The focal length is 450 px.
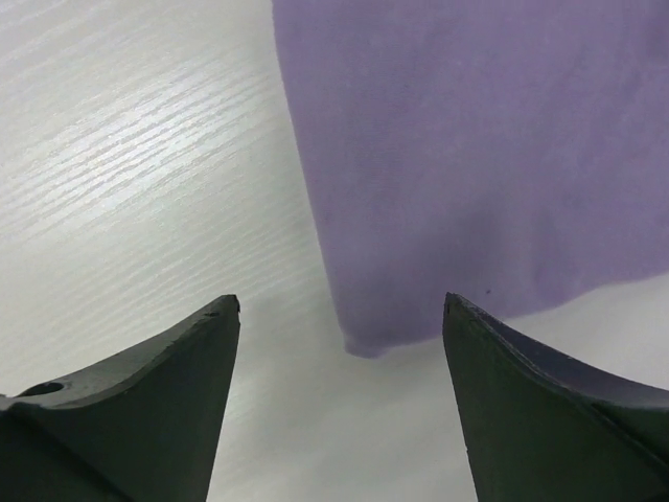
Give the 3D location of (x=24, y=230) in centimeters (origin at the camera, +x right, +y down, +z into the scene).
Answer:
(-11.6, -0.8, 17.0)

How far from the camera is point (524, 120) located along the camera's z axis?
0.185 metres

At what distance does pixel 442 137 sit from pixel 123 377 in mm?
147

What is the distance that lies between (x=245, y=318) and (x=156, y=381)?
9.7 centimetres

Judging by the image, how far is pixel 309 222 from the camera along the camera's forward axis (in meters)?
0.180

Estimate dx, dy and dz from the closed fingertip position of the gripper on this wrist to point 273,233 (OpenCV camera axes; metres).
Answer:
(-0.026, -0.025, 0.030)

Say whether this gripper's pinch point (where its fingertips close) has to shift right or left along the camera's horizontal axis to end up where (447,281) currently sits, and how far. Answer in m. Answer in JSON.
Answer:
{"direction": "right", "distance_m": 0.045}

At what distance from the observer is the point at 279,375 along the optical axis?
183 mm

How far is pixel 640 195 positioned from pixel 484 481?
15.3 cm

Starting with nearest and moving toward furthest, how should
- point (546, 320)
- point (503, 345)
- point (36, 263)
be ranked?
point (503, 345) < point (36, 263) < point (546, 320)

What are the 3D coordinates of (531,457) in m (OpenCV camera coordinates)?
(0.034, 0.036, 0.077)

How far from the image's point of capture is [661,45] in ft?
0.619

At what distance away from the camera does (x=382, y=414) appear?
188mm

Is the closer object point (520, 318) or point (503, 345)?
point (503, 345)

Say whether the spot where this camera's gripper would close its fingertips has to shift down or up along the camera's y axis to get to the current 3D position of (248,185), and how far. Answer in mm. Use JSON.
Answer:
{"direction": "up", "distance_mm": 43}

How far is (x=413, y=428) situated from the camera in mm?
190

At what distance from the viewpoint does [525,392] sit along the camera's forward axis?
0.080m

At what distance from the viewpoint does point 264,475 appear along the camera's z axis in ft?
0.606

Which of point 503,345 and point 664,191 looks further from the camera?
point 664,191

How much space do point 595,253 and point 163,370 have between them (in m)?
0.181

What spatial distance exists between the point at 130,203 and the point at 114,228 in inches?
0.45

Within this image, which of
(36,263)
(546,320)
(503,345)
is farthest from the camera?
(546,320)

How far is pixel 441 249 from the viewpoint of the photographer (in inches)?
7.31

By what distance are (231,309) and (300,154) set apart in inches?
2.85

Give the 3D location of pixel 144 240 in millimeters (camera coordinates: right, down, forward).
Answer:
(-73, -4, 174)

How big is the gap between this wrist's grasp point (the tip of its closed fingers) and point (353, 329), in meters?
0.038

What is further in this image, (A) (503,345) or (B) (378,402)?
(B) (378,402)
